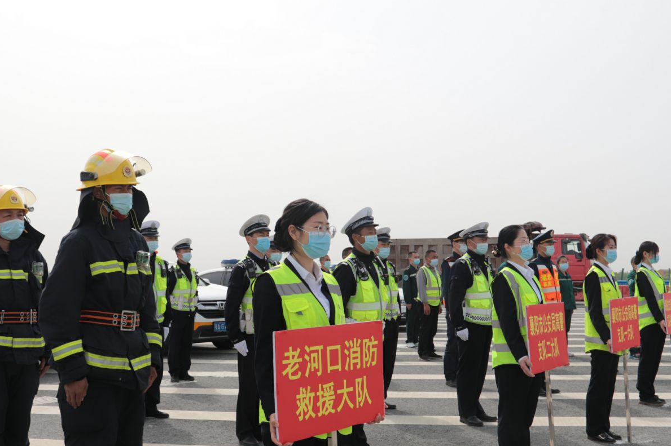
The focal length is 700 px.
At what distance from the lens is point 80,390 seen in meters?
3.79

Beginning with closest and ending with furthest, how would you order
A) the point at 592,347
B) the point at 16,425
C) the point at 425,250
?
the point at 16,425 → the point at 592,347 → the point at 425,250

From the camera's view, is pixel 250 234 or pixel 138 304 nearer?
pixel 138 304

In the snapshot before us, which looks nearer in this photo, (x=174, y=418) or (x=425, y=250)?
(x=174, y=418)

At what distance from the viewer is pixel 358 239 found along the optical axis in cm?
681

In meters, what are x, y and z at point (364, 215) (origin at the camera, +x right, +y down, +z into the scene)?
(0.29, -0.07, 6.88)

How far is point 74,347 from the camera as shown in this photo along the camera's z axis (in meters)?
3.79

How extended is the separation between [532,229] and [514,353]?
3952 millimetres

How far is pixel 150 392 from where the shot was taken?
805 centimetres

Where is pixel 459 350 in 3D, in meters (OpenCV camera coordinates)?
(1.77, 1.82, 9.88)

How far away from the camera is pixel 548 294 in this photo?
9.29 meters

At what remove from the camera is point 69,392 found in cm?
377

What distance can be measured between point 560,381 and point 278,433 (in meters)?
8.41

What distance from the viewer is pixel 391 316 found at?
8.33 metres

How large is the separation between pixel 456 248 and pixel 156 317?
903 cm

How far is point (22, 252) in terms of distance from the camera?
519 centimetres

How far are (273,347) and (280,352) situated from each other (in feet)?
0.51

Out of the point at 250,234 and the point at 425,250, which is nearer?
the point at 250,234

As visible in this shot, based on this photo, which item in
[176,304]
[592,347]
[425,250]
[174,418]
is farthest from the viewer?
[425,250]

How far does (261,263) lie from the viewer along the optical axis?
7319mm

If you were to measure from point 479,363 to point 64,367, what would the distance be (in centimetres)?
495

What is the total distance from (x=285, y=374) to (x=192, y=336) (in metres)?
9.72

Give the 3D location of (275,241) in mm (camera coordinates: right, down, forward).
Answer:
(-317, 99, 3723)
